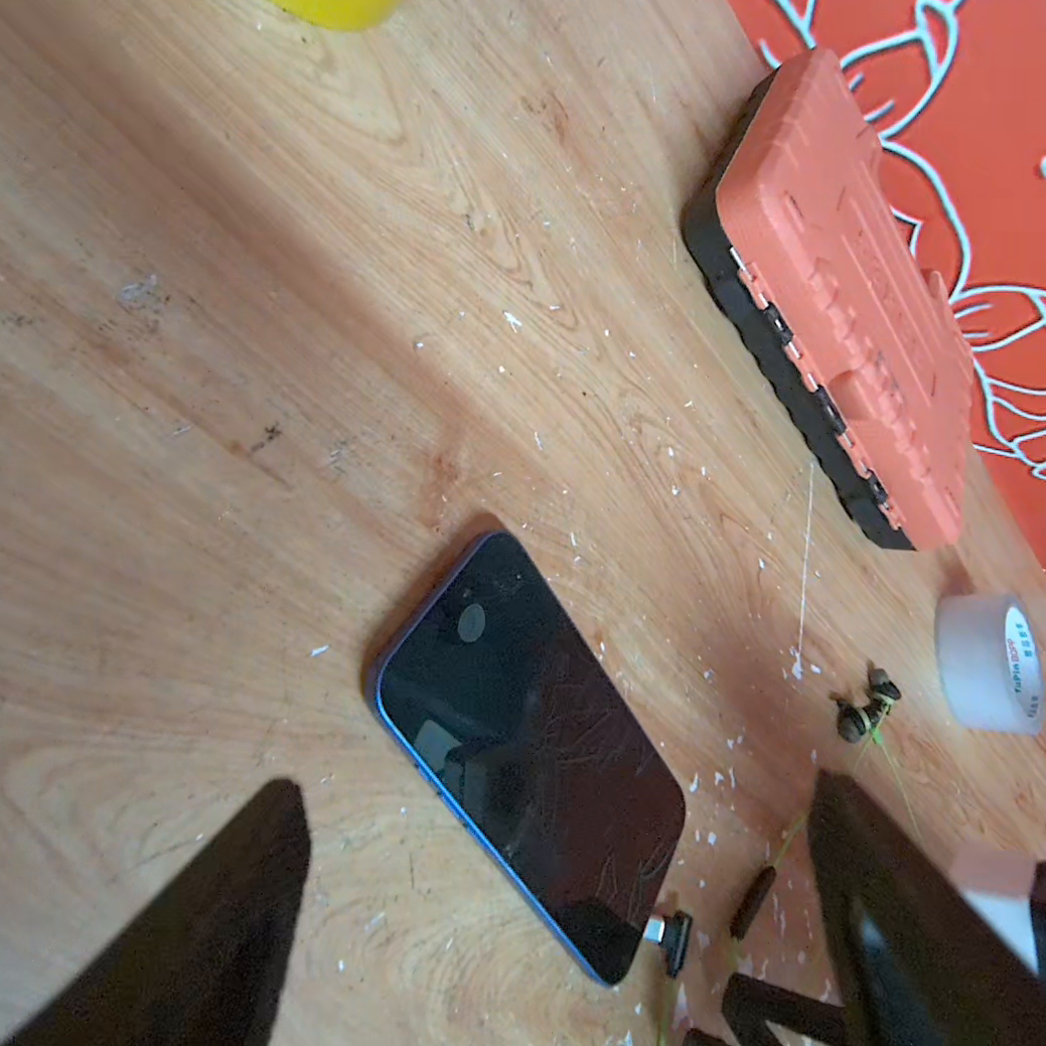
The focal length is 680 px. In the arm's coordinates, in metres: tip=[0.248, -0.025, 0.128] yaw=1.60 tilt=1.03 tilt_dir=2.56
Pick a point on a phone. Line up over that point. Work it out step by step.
Phone: pixel (495, 697)
Spot straight below the gripper: (247, 745)
Error right in the picture ≈ 0.077 m
Error up in the picture ≈ 0.010 m
Picture right, in the arm's axes = (cos(yaw), sin(yaw)) = (cos(1.60), sin(1.60)) = (-0.029, 1.000)
Picture up, in the arm's axes = (-sin(yaw), cos(yaw)) = (-1.000, -0.029)
Move = error right × picture right + error up × picture up = 0.077 × (-0.029, 1.000) + 0.010 × (-1.000, -0.029) = (-0.012, 0.077) m
Target = tip + move = (0.248, -0.025) + (-0.012, 0.077) = (0.236, 0.052) m
Distance to move = √((-0.012)² + 0.077²) = 0.078 m
Lined up to begin with (within 0.02 m)? 0.078 ≥ 0.02, so no
